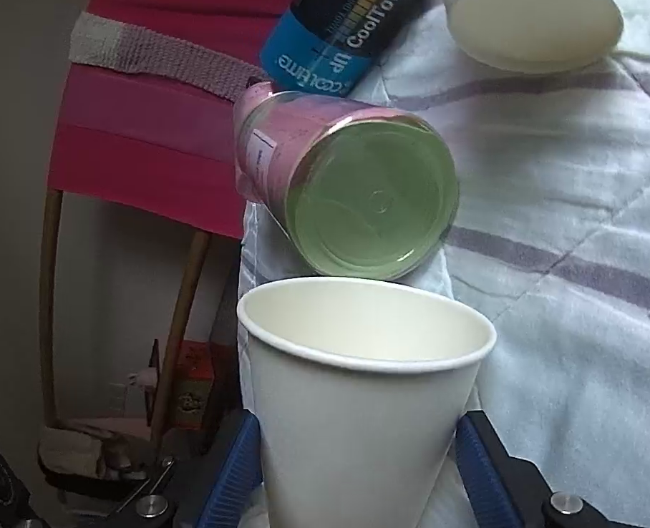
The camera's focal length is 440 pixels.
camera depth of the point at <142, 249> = 1491 mm
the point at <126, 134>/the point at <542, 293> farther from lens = the point at <126, 134>
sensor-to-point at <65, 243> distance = 1389 mm
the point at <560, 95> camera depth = 119 mm
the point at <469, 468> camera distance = 99 mm
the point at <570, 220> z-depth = 110 mm
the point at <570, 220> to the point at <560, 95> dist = 43 mm
